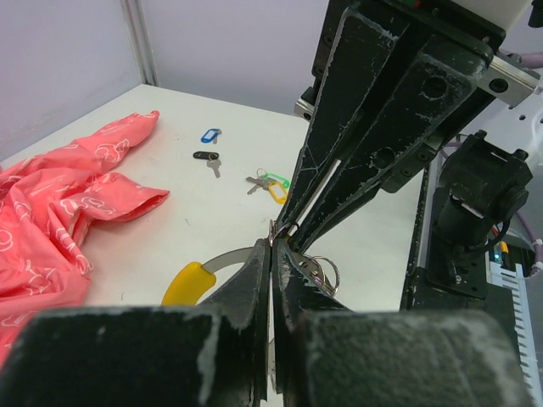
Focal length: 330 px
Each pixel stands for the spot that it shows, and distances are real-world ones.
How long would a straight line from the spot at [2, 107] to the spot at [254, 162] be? 462 mm
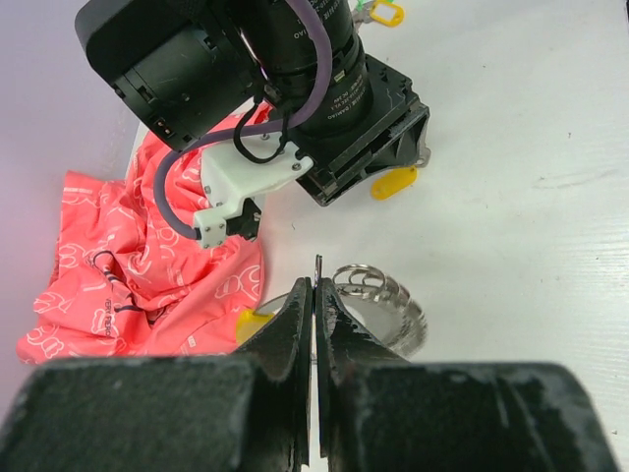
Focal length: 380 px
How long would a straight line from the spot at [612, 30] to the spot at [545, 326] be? 240 mm
